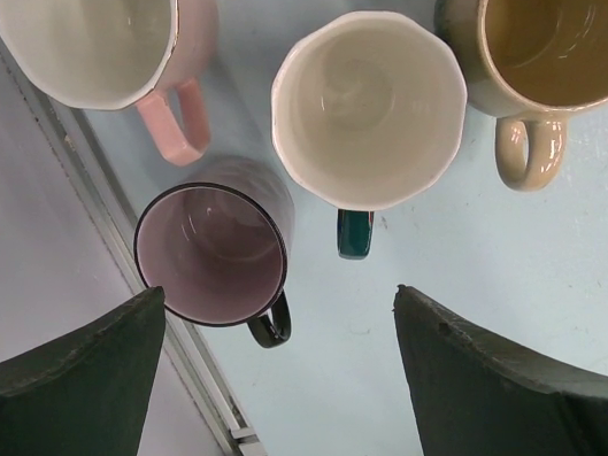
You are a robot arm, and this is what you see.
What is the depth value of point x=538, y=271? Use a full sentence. In camera coordinates, point x=538, y=271 has a depth of 33 centimetres.
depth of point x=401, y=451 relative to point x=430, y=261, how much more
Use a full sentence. The distance from the camera to point x=401, y=451 exceeds that to point x=430, y=261 by 7 centimetres.
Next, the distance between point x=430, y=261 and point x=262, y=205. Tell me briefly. Straight-line distance, point x=430, y=261 to point x=262, y=205: 15 centimetres.
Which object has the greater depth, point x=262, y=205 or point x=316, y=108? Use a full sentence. Looking at point x=262, y=205 and point x=316, y=108, the one further back is point x=316, y=108.
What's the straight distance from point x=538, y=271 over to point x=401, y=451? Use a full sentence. The distance from point x=538, y=271 to point x=401, y=451 is 20 centimetres.
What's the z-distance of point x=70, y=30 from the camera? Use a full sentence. Point x=70, y=30 sits 22 centimetres from the camera.
